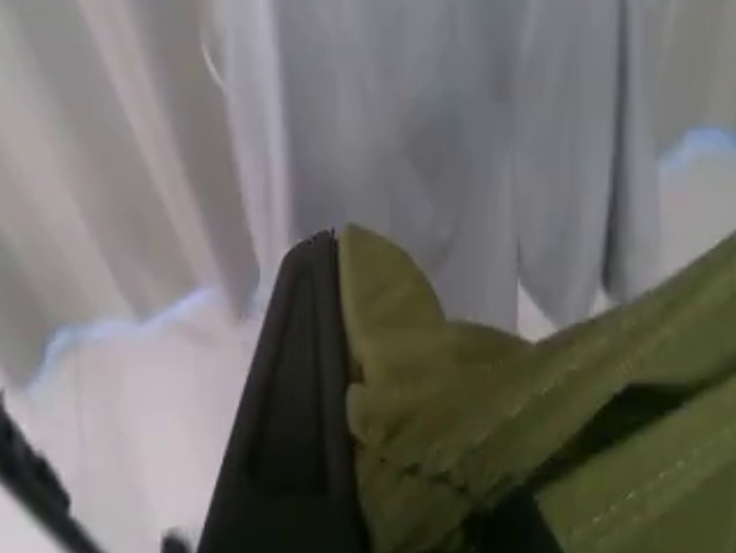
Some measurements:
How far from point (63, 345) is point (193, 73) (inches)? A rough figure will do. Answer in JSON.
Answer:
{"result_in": 23}
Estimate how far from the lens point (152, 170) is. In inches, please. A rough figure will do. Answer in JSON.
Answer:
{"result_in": 47}
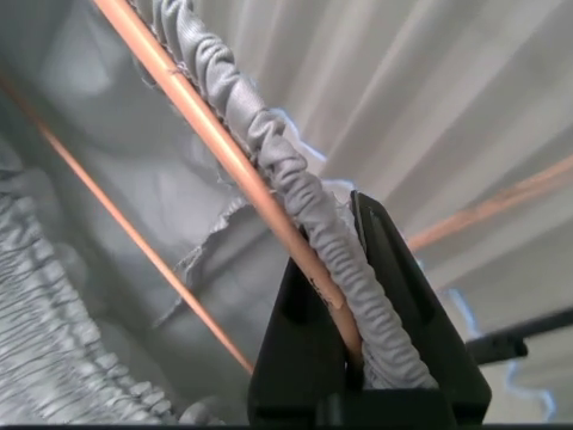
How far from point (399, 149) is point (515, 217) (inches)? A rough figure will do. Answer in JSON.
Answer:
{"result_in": 16}
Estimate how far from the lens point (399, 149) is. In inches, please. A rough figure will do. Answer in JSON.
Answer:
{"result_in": 50}
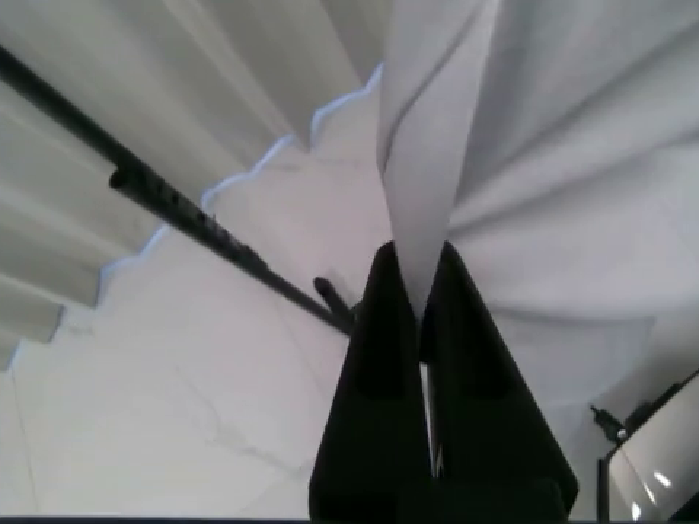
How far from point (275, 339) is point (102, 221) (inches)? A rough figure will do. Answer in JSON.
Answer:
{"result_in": 23}
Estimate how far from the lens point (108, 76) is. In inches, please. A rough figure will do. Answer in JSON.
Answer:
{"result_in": 41}
